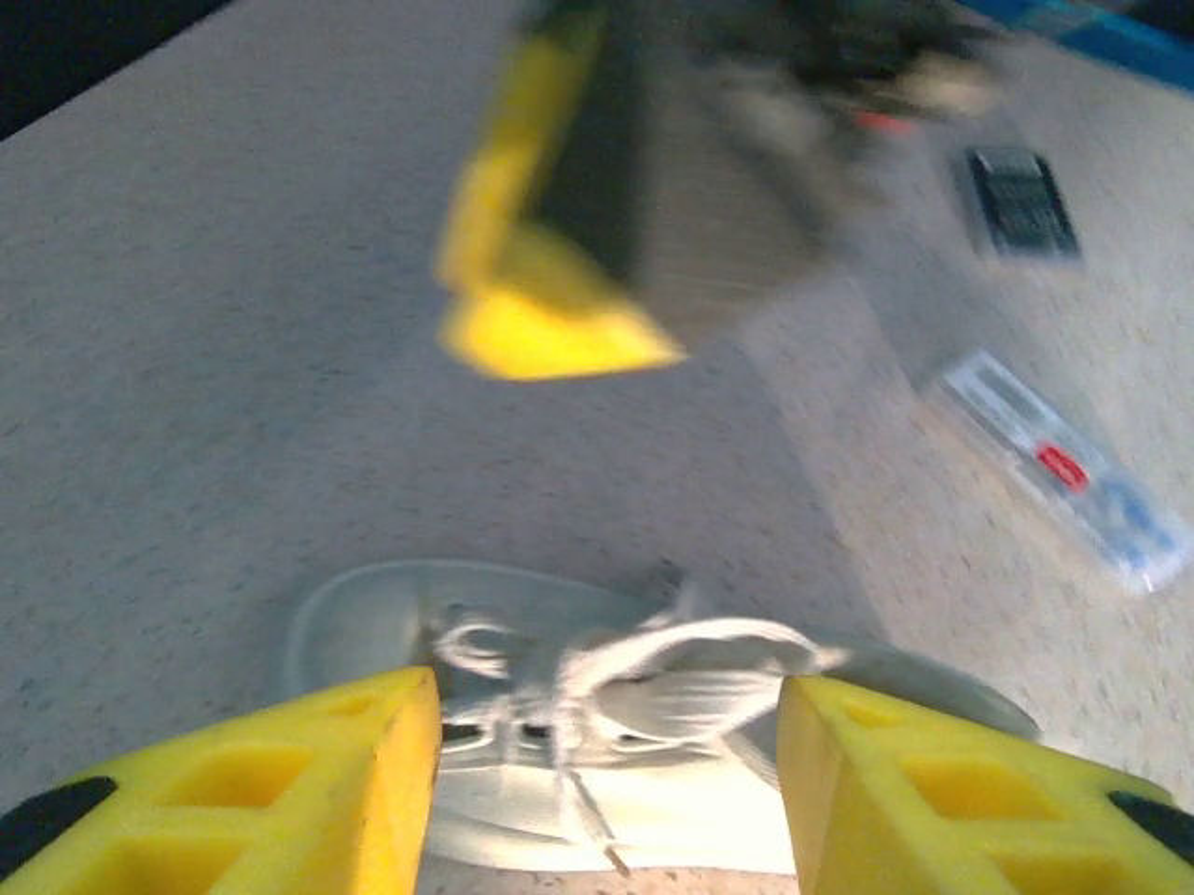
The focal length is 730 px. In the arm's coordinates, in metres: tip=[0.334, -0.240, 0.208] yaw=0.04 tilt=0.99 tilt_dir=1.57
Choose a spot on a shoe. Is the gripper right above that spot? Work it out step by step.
Shoe: pixel (616, 746)
Spot straight below the gripper: (583, 793)
Offset right in the picture ~ 0.008 m
Offset up in the picture ~ 0.011 m
Picture right, in the arm's axes = (cos(yaw), sin(yaw)) = (cos(0.04), sin(0.04)) = (0.999, 0.040)
Picture up, in the arm's axes = (-sin(yaw), cos(yaw)) = (-0.040, 0.999)
Move = offset right * picture right + offset up * picture up = 0.008 * (0.999, 0.040) + 0.011 * (-0.040, 0.999) = (0.008, 0.011) m
Goal = tip + move = (0.334, -0.240) + (0.008, 0.011) = (0.342, -0.229) m
Distance to move = sqrt(0.008**2 + 0.011**2) = 0.014 m
Lined up (within 0.02 m)? 0.014 < 0.02, so yes
